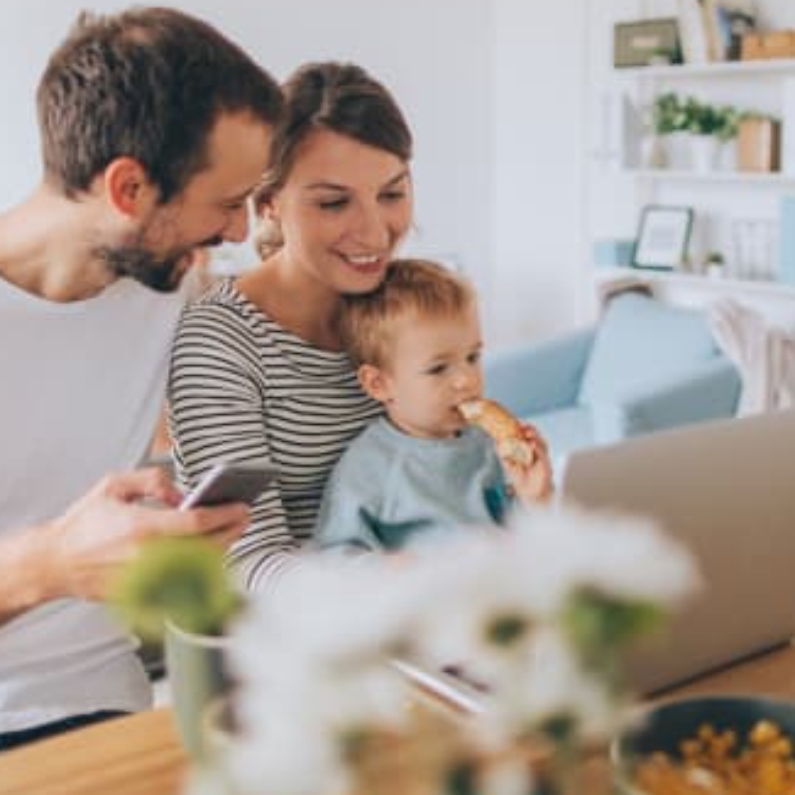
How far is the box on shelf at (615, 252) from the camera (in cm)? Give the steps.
Opposite edges: (592, 252), (633, 252)
True span: about 17.4 cm
Span in the image = 633 - 592 = 41 px
Focal length: about 1280 px
Distance from the camera = focal length * true span / span in the image = 1280 * 17.4 / 41 = 543.2 cm
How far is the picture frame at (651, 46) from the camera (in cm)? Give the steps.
Opposite edges: (612, 43), (681, 43)
True span: about 28.1 cm
Span in the image = 681 - 612 = 69 px
Distance from the camera = focal length * true span / span in the image = 1280 * 28.1 / 69 = 521.3 cm
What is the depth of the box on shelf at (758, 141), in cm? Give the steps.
Opposite edges: (758, 115), (758, 174)
True span: about 22.2 cm
Span in the image = 174 - 115 = 59 px
Distance from the camera = focal length * true span / span in the image = 1280 * 22.2 / 59 = 481.6 cm
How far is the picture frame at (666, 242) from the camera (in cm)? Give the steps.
Opposite edges: (661, 204), (661, 271)
True span: about 28.0 cm
Span in the image = 271 - 204 = 67 px
Distance from the camera = focal length * true span / span in the image = 1280 * 28.0 / 67 = 534.9 cm
